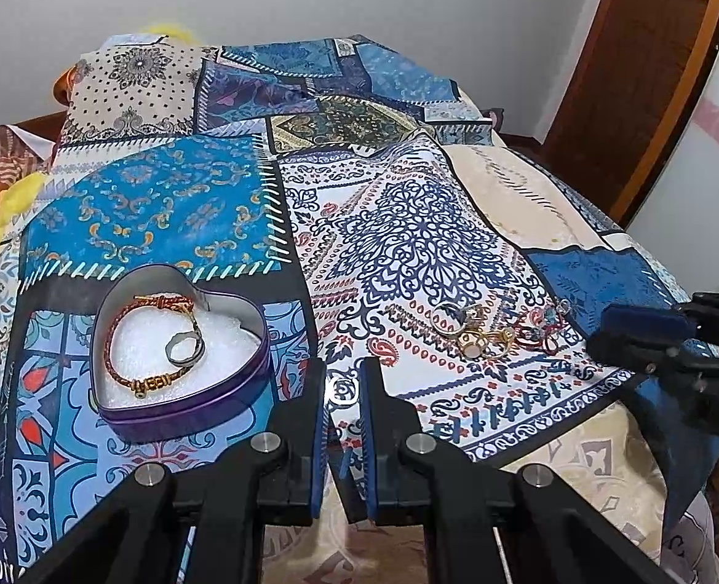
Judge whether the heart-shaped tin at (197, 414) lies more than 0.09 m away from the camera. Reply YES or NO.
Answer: YES
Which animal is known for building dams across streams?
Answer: The beaver is known for building dams across streams.
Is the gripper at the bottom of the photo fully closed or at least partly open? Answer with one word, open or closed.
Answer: Open
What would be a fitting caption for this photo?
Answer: A black gripper reaches over a patchwork-patterned bedspread with jewelry and a heart-shaped tin on it.
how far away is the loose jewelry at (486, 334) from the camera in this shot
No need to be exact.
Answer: 0.21 m
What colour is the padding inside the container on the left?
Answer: The padding inside the container is white.
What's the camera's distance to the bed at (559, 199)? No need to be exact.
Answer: 0.37 m
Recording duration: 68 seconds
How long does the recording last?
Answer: The recording lasts 68 seconds.
